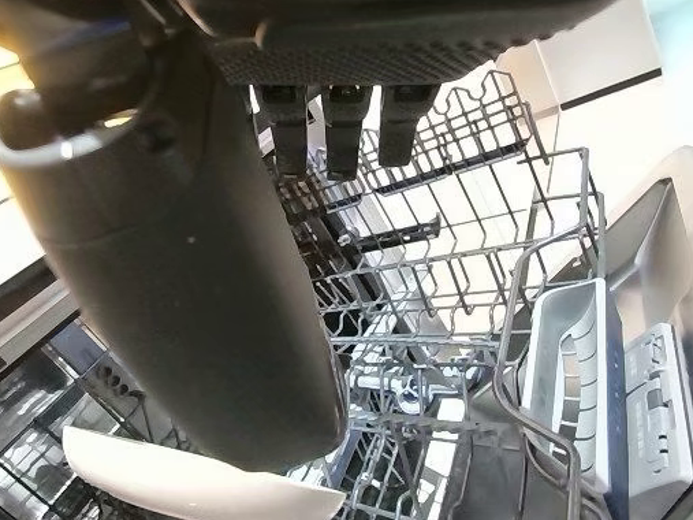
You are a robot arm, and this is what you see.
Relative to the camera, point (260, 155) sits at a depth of 2.5 in.
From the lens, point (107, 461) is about 9.9 in away.
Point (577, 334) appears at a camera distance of 12.6 in.
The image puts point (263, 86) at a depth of 4.5 in.
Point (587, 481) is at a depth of 9.3 in.
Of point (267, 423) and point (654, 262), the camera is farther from point (654, 262).
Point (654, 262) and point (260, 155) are 18.5 in apart.
